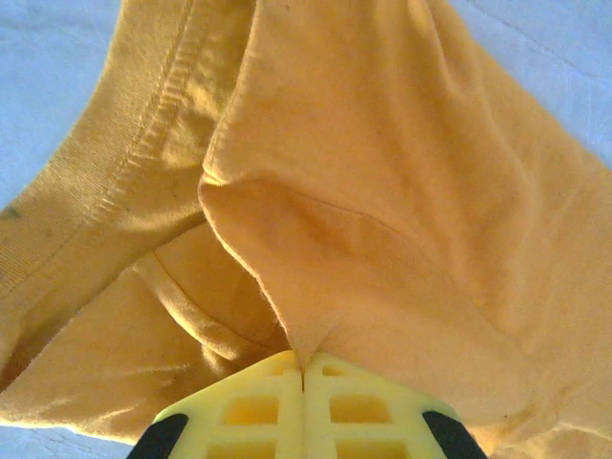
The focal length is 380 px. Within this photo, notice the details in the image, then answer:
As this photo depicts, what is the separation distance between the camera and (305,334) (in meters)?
0.118

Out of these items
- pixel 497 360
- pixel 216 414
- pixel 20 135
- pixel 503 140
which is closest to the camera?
pixel 216 414

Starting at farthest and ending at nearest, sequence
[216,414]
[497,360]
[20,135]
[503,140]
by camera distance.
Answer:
[497,360], [503,140], [20,135], [216,414]

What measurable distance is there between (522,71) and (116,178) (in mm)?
166

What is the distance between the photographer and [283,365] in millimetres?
82

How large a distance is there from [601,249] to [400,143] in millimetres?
128

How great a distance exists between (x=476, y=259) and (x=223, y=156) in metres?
0.114

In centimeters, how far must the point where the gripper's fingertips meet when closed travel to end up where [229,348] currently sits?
5.3

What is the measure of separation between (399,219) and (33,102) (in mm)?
132

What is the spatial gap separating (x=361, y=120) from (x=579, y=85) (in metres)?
0.108

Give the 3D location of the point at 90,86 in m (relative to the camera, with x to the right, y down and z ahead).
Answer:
(-0.070, -0.048, 0.123)

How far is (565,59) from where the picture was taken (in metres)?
0.159

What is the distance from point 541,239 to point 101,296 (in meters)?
0.188

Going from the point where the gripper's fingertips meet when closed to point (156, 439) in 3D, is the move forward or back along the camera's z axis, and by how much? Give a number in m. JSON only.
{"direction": "back", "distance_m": 0.036}

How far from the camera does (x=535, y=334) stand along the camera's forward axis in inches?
7.17

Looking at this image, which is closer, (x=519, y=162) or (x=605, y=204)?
(x=519, y=162)

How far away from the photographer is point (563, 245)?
0.179 m

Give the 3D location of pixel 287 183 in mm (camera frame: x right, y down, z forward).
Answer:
(-4, -16, 126)

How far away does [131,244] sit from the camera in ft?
0.438

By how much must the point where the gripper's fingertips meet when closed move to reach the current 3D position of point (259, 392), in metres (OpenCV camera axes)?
(-0.009, -0.005, -0.022)

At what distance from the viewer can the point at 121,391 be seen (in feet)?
0.470

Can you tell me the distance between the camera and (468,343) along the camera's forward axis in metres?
0.161

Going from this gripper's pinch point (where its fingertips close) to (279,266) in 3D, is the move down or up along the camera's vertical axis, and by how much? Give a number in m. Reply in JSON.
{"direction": "up", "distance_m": 0.024}

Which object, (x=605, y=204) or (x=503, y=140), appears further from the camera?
(x=605, y=204)

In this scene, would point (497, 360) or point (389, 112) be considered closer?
point (389, 112)

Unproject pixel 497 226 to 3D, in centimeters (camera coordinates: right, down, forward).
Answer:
(8.2, -0.2, 15.6)

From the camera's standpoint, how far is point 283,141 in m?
0.124
